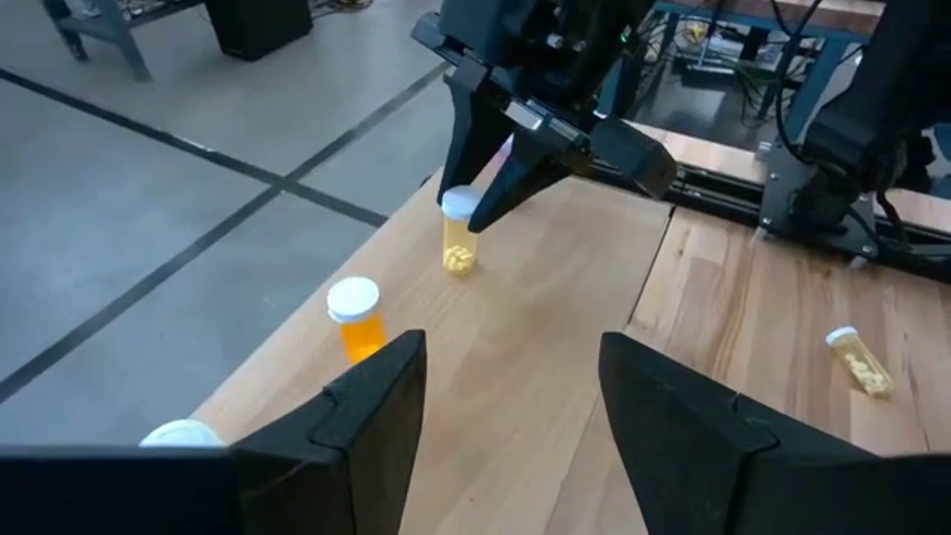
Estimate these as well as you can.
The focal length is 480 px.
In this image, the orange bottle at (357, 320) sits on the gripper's left.
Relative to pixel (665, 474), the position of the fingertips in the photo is higher.
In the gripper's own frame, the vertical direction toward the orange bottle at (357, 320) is down.
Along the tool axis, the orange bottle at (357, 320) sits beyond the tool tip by 4.9 inches.
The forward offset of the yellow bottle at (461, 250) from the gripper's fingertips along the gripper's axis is 8.9 inches.
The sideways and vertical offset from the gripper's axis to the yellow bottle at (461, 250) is 0.9 inches left and 1.8 inches down.
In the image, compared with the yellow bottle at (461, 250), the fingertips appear lower.
